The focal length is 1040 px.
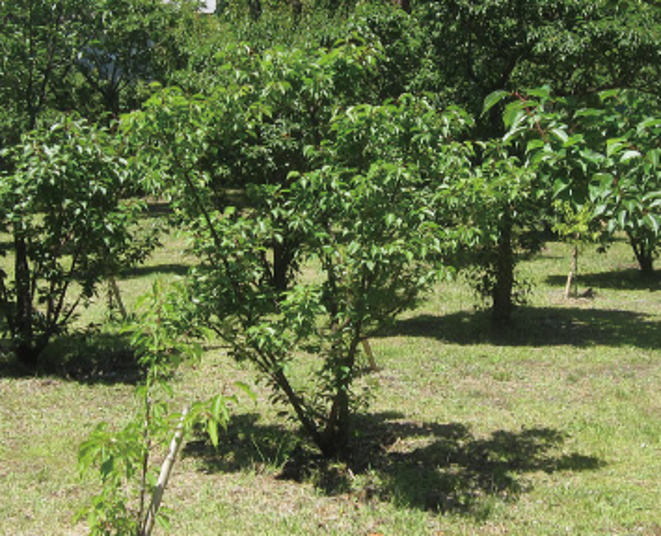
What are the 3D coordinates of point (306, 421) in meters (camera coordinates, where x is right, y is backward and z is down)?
(-0.19, -8.21, 1.17)

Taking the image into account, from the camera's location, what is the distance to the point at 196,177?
7751 mm

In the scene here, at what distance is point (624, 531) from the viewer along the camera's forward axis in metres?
7.16

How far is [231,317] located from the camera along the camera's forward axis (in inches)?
312

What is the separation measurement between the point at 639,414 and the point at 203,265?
4.74 metres

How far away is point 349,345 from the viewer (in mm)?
7805

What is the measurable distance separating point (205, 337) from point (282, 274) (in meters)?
0.99

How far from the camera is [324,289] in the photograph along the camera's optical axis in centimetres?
777

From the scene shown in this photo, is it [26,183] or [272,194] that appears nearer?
[272,194]

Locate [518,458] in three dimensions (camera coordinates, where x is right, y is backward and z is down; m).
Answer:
(1.53, -8.68, 1.54)

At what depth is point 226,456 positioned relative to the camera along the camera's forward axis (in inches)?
347

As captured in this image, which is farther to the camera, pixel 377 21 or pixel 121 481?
pixel 377 21

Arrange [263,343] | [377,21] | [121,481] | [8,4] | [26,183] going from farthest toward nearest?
[377,21]
[8,4]
[26,183]
[263,343]
[121,481]

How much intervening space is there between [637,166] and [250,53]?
14.5 feet

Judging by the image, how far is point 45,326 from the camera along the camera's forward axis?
1153 centimetres

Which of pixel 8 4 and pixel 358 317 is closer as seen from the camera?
pixel 358 317

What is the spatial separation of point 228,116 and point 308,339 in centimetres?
196

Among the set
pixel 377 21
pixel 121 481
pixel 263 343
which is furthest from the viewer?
pixel 377 21

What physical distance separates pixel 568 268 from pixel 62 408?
41.8 ft

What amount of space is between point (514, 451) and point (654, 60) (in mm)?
6757

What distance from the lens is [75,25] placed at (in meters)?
12.7

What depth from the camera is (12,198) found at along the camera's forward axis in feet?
33.9

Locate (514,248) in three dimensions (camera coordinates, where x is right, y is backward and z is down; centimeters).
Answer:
(274, -1554, -30)
